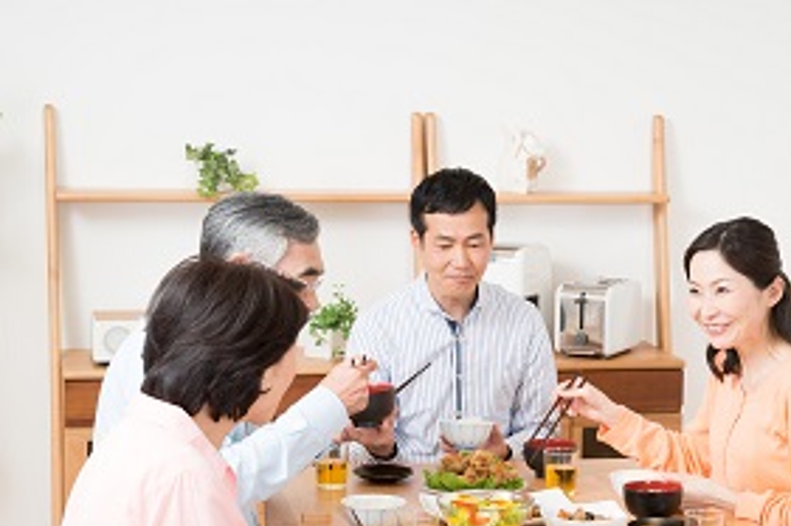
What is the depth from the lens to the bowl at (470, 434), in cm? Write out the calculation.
Edges: (439, 434), (491, 434)
Actual size across the view: about 11.4 cm
Size in the image = 491 - 439 = 52 px
Focal length: about 2180 px
Distance from the camera = focal length * actual size / size in the image = 2180 * 11.4 / 52 = 477.9 cm
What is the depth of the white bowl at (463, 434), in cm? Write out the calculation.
Edges: (439, 434), (491, 434)
Actual size across the view: about 11.4 cm
Size in the image = 491 - 439 = 52 px
Distance from the camera = focal length * actual size / size in the image = 2180 * 11.4 / 52 = 477.9 cm
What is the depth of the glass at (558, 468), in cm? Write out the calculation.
Edges: (569, 445), (569, 497)
Actual size across the view: about 10.4 cm
Size in the image = 497 - 445 = 52 px
Distance from the camera = focal length * actual size / size in the image = 2180 * 10.4 / 52 = 436.0 cm
